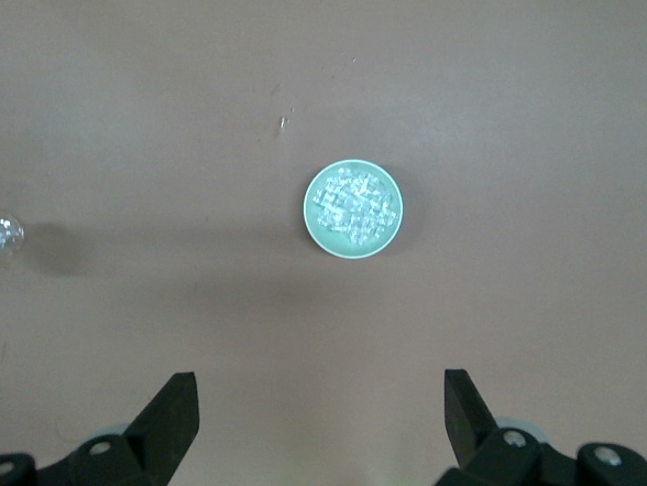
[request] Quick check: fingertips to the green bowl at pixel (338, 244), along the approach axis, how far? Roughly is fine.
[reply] 0.45 meters.
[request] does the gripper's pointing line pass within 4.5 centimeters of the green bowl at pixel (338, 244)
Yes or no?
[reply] Yes.
